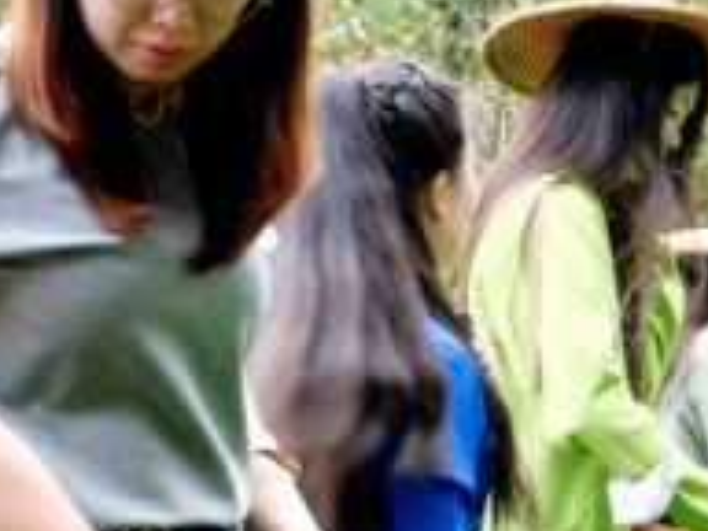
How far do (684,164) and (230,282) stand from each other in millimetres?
2150

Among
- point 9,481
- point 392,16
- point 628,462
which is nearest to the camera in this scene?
point 9,481

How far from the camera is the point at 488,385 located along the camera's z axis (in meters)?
4.77

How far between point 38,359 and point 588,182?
78.0 inches

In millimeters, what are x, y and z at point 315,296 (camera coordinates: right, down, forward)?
(-70, 57, 4560)

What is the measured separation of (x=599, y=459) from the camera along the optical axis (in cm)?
448

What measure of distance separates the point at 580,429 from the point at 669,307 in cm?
52

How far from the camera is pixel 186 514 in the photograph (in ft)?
9.54

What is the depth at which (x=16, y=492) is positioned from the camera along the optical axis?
1.64m

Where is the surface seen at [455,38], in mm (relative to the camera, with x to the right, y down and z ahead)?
(682, -1523, 16914)

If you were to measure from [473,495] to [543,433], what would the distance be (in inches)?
8.9

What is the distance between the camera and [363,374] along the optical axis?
4.46 metres

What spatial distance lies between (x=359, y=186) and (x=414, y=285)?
210 mm

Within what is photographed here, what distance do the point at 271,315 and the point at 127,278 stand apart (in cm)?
177

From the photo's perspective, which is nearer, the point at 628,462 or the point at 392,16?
the point at 628,462

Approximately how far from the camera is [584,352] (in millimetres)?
4466

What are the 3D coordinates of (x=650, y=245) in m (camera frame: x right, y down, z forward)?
(0.56, -0.04, 4.69)

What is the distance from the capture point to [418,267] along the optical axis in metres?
4.67

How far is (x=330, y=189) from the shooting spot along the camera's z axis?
15.2 feet

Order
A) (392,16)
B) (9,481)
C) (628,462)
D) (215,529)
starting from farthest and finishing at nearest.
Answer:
(392,16)
(628,462)
(215,529)
(9,481)

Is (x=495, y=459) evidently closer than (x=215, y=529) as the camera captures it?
No

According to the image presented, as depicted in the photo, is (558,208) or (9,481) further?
(558,208)

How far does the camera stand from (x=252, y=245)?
299cm
